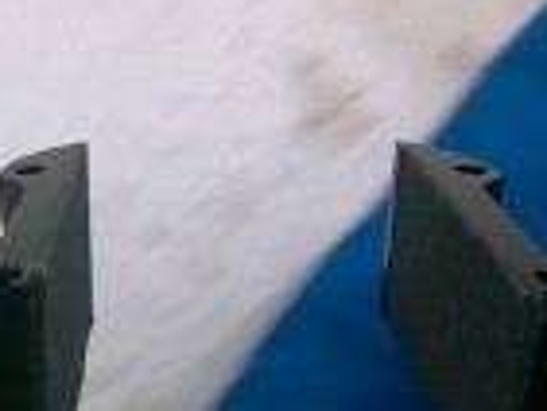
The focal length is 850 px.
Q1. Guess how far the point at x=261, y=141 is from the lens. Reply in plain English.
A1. The depth is 162 mm.

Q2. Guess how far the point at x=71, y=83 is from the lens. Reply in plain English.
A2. The depth is 164 mm.

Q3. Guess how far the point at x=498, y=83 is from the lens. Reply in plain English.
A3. The depth is 166 mm.

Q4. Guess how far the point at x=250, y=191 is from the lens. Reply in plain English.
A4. The depth is 156 mm.

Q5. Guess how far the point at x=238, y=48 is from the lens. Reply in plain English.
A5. The depth is 173 mm.

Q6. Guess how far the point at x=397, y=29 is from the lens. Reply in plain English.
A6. The depth is 180 mm.

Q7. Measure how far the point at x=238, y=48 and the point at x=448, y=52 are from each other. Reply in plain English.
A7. Close to 43 mm.

